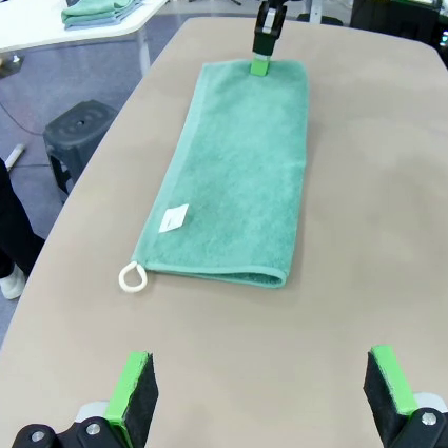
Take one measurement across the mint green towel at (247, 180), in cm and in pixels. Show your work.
Real span ≈ 16.9 cm
Edges: (167, 170), (301, 188)
Span in the image = sqrt((301 - 167)^2 + (188 - 170)^2) = 135 px
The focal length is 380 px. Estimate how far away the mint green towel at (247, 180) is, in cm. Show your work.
Depth = focal length * real span / span in the image = 380 * 16.9 / 135 = 47.6 cm
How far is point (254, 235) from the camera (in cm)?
40.4
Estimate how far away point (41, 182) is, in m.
1.637
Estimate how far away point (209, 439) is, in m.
0.292
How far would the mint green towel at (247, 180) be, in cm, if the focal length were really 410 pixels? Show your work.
Depth = focal length * real span / span in the image = 410 * 16.9 / 135 = 51.3 cm
